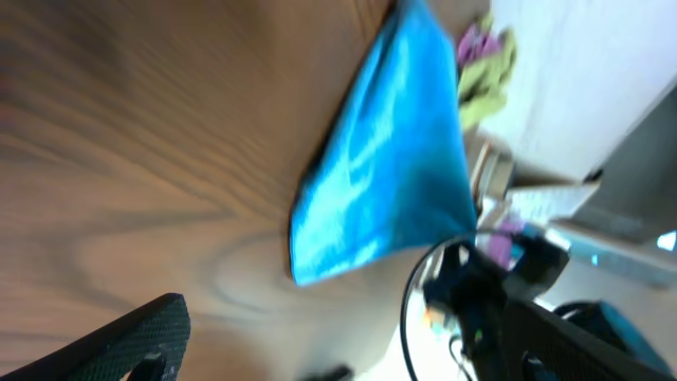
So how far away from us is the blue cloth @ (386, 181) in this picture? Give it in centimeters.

37.1 cm

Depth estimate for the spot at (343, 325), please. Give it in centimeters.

52.9 cm

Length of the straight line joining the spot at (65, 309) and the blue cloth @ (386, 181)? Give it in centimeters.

28.4 cm

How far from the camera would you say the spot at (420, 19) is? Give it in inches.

11.9 in

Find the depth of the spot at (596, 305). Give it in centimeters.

24.8 cm

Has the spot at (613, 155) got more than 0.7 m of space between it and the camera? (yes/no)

Yes

